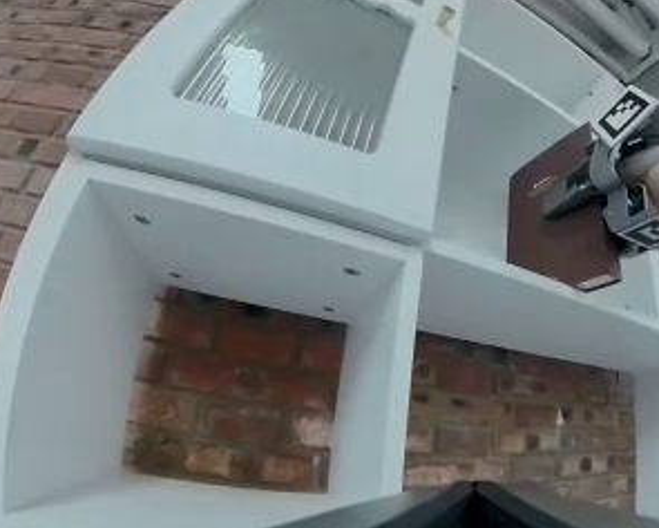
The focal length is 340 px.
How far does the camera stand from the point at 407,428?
0.509 m

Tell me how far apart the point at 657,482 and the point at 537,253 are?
63.6 centimetres

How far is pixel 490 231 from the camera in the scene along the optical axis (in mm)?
613

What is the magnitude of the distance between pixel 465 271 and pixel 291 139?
19.1cm

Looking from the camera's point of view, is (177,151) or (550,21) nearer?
(177,151)

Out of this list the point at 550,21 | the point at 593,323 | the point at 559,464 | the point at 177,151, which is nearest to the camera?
the point at 177,151

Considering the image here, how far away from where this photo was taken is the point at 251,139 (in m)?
0.269

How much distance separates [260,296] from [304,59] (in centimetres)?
26.1

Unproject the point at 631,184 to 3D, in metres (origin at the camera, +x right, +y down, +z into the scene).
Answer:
(0.292, -0.096, 0.249)

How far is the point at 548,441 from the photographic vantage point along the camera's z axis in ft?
1.719

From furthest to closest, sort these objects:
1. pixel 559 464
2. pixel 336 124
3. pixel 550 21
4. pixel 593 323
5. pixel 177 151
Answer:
pixel 550 21 > pixel 559 464 > pixel 593 323 > pixel 336 124 > pixel 177 151

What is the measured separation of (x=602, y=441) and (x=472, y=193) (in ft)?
2.187

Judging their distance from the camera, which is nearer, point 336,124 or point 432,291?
point 336,124

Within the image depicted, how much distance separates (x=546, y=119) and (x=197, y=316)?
24.04 inches

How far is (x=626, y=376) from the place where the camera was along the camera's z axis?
2.020ft

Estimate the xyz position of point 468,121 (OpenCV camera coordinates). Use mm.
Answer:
(207, -239, 505)

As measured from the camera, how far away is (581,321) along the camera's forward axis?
13.41 inches

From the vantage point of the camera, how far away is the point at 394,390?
227mm

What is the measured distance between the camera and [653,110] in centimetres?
22.3

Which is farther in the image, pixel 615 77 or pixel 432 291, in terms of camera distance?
pixel 615 77

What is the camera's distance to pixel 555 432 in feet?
1.751

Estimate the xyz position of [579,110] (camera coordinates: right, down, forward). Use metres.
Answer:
(0.547, -0.394, 0.623)

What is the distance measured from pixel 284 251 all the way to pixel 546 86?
0.749m
